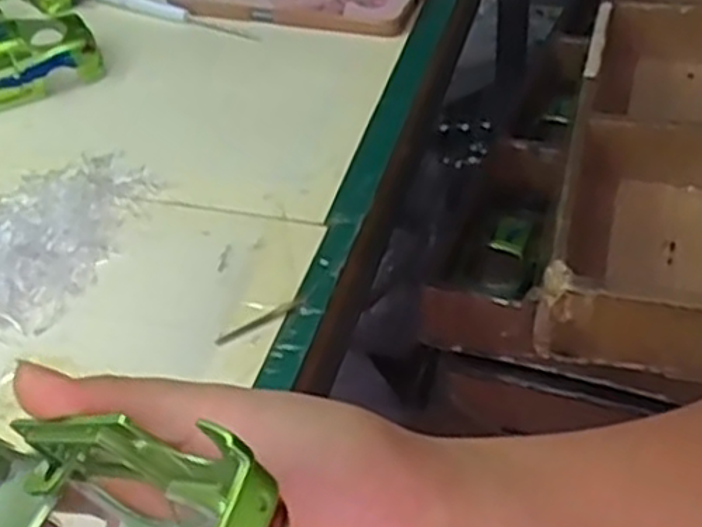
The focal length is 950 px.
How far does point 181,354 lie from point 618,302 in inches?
8.41

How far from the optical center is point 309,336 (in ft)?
1.32

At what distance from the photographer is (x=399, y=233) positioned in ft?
3.44

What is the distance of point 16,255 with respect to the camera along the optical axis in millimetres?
441

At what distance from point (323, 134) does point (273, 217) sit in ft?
0.22

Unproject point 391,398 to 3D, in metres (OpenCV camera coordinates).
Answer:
(0.038, 0.130, 0.916)

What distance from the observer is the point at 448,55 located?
0.61 meters

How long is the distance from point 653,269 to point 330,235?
0.665 feet

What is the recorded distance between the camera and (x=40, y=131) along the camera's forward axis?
1.743 ft

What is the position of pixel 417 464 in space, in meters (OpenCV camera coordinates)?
(0.015, 0.045, 0.211)

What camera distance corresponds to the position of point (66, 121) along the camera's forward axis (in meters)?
0.53

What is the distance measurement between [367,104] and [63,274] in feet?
0.62

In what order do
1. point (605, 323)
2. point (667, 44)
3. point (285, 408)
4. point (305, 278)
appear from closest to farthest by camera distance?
point (285, 408) < point (305, 278) < point (605, 323) < point (667, 44)

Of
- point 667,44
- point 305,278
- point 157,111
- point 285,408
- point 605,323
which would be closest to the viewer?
point 285,408

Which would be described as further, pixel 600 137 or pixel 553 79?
pixel 553 79

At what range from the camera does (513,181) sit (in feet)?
2.20

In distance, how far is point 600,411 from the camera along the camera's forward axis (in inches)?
21.78

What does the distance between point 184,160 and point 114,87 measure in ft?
0.31

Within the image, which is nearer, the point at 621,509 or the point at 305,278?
the point at 621,509

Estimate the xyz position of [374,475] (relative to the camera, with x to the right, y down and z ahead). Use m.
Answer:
(0.005, 0.046, 0.206)

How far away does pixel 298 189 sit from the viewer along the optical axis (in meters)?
0.47

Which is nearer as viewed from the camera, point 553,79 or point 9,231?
point 9,231

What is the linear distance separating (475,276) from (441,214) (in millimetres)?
496
